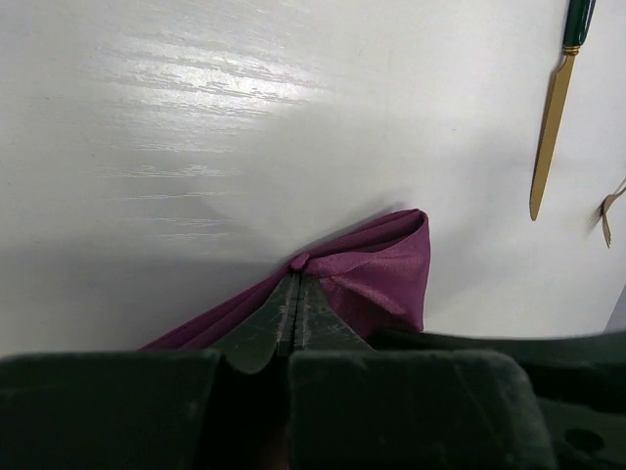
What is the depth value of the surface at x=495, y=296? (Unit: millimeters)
about 288 millimeters
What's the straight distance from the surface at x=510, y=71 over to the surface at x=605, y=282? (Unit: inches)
about 16.9 inches
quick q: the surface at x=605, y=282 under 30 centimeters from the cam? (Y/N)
N
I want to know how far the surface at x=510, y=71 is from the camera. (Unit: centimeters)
about 19.6 centimeters
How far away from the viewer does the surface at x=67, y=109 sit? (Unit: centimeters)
about 9.0 centimeters
